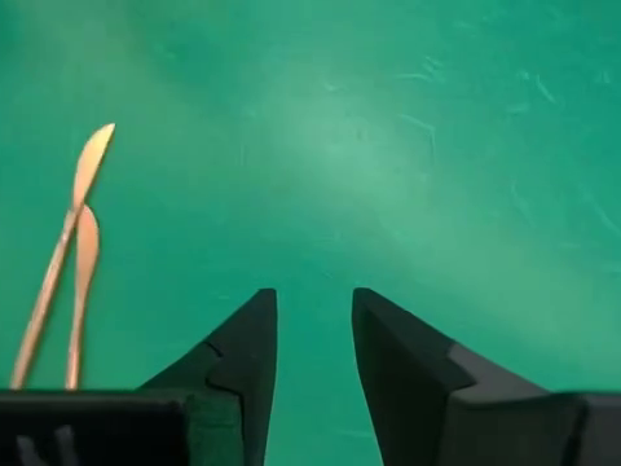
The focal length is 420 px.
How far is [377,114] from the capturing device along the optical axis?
28.9 cm

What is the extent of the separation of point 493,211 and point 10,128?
0.34 m

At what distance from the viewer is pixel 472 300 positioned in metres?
0.29

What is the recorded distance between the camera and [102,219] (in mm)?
278

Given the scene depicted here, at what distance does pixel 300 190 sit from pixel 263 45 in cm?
10.3

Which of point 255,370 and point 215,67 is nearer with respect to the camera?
point 255,370

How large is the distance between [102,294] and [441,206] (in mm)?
238

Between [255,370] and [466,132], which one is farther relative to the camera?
[466,132]

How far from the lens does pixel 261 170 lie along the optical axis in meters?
0.28

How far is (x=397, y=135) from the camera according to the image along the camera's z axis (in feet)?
0.95

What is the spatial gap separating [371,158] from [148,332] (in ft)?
0.63

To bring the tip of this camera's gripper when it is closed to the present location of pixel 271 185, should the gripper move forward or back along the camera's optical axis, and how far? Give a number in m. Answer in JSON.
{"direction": "forward", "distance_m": 0.175}

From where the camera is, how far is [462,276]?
0.951 ft

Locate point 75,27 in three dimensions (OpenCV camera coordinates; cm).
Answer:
(-16.5, -14.4, 28.0)

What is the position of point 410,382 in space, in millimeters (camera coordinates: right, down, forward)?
(16, 25, 71)

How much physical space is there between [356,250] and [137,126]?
17.2 cm

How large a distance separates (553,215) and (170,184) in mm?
259

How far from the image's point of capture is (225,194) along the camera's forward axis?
0.28m

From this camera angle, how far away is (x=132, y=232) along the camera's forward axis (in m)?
0.28

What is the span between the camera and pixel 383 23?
291 mm

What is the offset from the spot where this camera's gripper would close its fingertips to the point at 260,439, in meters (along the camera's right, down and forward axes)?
(-0.011, 0.020, -0.032)

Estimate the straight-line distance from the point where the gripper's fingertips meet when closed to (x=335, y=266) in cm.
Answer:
17.7

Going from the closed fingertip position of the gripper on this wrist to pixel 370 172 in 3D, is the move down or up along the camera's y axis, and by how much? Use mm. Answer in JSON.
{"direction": "up", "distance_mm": 60}

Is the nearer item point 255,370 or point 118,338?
point 255,370

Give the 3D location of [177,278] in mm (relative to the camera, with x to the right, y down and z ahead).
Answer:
(-91, 31, 279)
